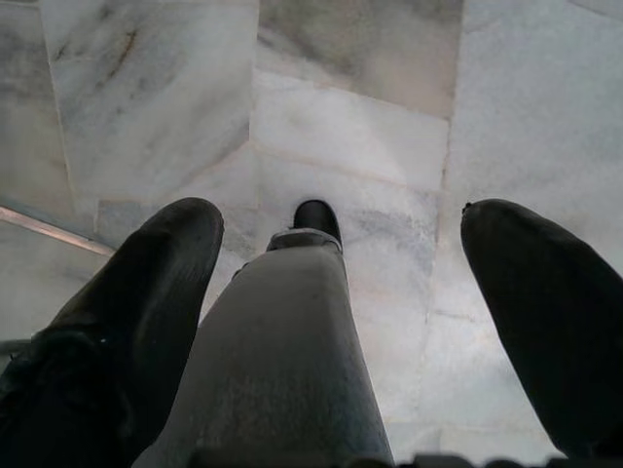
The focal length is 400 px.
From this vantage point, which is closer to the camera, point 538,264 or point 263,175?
point 538,264

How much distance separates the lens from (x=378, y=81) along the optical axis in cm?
58.8

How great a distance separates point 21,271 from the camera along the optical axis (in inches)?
25.43

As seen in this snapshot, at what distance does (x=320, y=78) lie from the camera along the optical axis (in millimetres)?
593

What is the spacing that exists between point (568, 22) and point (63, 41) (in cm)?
76.0

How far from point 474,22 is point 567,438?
63.7 centimetres

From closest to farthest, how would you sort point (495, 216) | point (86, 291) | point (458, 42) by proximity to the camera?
point (86, 291)
point (495, 216)
point (458, 42)

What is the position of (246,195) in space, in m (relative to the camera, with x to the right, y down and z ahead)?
(-0.099, -0.054, 0.617)

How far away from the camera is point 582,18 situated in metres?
0.57

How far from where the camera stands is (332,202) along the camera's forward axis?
0.61 metres

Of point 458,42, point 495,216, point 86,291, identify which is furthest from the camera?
point 458,42

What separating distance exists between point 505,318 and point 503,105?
592mm

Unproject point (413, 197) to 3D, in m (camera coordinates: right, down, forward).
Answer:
(0.158, -0.050, 0.603)

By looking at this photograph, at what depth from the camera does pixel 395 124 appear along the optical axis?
593 mm

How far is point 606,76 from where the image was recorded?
0.58m

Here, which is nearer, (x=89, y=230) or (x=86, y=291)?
(x=86, y=291)

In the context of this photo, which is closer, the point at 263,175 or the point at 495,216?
the point at 495,216

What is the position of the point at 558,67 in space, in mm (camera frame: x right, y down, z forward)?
(365, -238, 576)

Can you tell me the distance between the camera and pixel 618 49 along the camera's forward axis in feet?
1.88

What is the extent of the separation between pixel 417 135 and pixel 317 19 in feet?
0.74

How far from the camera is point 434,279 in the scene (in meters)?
0.61

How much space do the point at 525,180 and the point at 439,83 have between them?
7.69 inches
